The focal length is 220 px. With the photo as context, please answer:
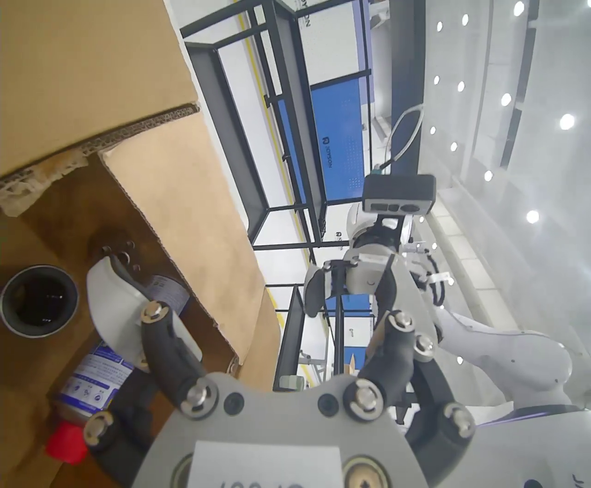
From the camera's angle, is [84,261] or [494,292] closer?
[84,261]

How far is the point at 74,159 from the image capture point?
10.0cm

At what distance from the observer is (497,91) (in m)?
3.707

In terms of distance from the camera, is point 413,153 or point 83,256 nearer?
point 83,256

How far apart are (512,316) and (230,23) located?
235.05 inches

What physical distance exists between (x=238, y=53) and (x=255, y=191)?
189.7cm

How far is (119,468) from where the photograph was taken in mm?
58

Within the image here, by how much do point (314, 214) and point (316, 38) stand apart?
92.58 inches

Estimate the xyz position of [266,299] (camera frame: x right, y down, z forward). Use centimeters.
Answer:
(-2.4, 7.6, 32.6)

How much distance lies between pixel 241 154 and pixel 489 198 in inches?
224.02

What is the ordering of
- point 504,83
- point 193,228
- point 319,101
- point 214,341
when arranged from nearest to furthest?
point 193,228
point 214,341
point 319,101
point 504,83

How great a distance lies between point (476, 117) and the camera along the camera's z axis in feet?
13.902

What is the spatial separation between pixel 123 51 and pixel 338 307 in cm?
168.1

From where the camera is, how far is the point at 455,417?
0.062 meters

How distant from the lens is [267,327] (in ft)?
1.062

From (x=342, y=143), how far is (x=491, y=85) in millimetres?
3907

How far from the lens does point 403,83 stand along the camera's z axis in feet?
1.985

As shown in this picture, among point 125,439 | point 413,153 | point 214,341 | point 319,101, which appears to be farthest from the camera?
point 319,101

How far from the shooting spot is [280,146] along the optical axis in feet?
9.826

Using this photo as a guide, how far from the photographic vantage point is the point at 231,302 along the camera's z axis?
8.54 inches

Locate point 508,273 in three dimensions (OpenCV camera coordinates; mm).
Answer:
(4301, 485, 3942)

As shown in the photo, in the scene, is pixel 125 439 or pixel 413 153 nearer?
pixel 125 439

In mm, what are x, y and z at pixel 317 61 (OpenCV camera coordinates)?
(368, -1960, 2240)
